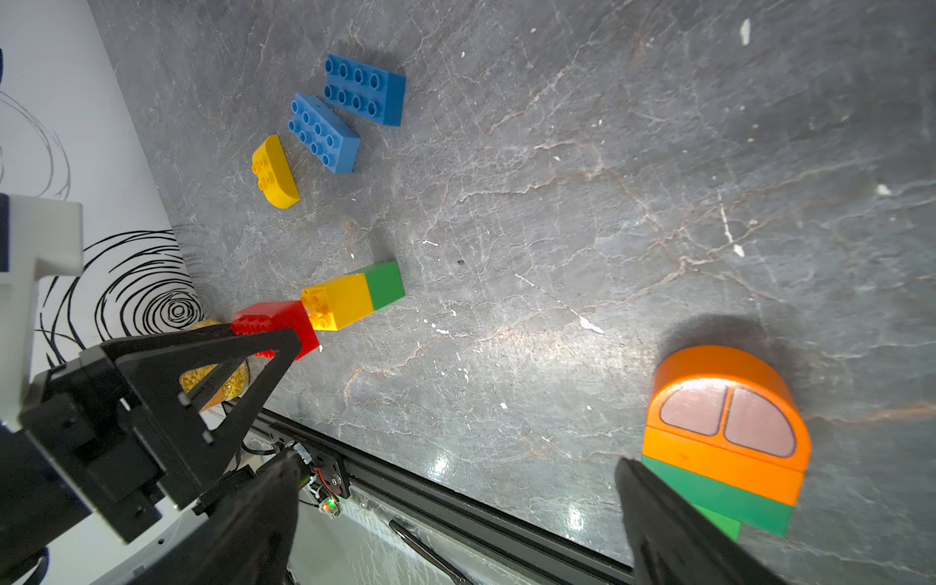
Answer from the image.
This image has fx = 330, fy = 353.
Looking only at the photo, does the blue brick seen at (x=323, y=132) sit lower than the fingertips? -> No.
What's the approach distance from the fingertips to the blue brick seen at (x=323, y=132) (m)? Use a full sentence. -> The along-axis distance from the fingertips to the blue brick seen at (x=323, y=132) works out to 0.233 m.
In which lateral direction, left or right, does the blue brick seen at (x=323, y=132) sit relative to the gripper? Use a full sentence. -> To line up with the blue brick seen at (x=323, y=132), the gripper must shift left.
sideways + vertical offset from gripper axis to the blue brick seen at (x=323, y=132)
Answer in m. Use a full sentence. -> To center the blue brick seen at (x=323, y=132) on the tool axis, the gripper moves 0.114 m left and 0.077 m up.
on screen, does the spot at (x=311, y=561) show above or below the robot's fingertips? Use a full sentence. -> The spot at (x=311, y=561) appears below the robot's fingertips in the camera image.
